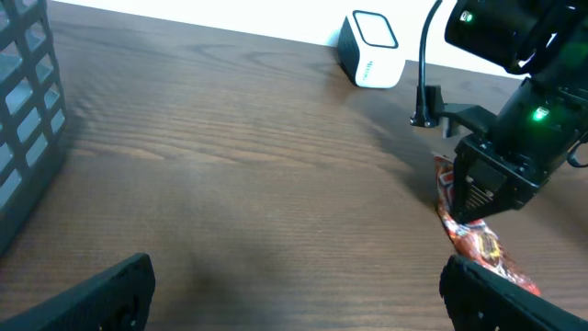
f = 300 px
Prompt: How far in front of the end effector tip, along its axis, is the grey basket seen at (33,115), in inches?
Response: 4.9 in.

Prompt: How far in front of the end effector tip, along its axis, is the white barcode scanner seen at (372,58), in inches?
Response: 16.7 in.

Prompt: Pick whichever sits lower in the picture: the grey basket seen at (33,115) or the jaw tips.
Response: In the picture, the jaw tips appear lower than the grey basket seen at (33,115).

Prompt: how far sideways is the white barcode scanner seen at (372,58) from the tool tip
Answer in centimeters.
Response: 11.9 cm to the right, more or less.

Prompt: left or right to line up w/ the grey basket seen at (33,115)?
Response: Hmm, left.

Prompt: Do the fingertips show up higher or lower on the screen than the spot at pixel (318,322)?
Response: In the picture, the fingertips appear higher than the spot at pixel (318,322).

